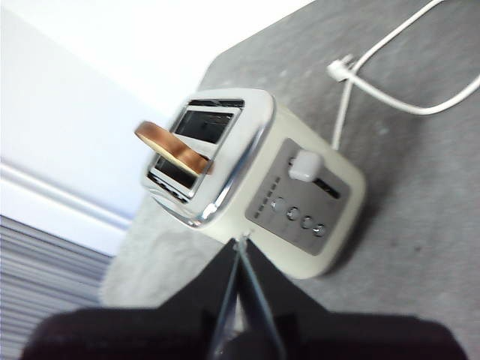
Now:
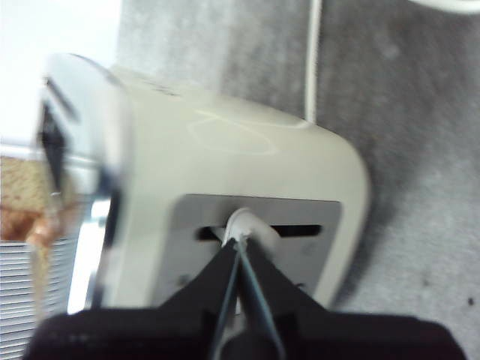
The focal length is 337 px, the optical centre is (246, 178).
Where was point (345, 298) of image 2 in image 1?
[343, 262]
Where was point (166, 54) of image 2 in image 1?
hidden
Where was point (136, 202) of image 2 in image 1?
[272, 133]
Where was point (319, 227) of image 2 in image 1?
[338, 195]
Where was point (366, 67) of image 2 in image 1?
[369, 139]
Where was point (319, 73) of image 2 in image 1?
[340, 141]
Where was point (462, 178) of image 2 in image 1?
[415, 188]
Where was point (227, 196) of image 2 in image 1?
[304, 150]
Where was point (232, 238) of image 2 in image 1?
on the gripper
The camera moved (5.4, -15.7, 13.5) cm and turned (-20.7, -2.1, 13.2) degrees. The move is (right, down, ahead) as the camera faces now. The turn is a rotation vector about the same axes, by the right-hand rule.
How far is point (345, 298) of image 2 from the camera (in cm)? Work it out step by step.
Same point in image 1: (343, 262)
Lens distortion: small
With the camera's turn undone = (343, 262) rotated by (20.7, 2.1, -13.2) degrees = (358, 114)
Shift in y = 114 - 298 = -184 px
Pixels from centre = 114 - 178 = -64 px
Depth = (focal length * move down - pixels from centre * move ahead) / shift = (337 * (-15.7) - (-64) * 13.5) / (-184) = (-5290.9 - (-864)) / (-184) = -4426.9 / (-184) = 24.1 cm
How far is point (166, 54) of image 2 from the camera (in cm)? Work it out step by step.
Same point in image 1: hidden, so can't triangulate
Estimated depth: about 59.0 cm
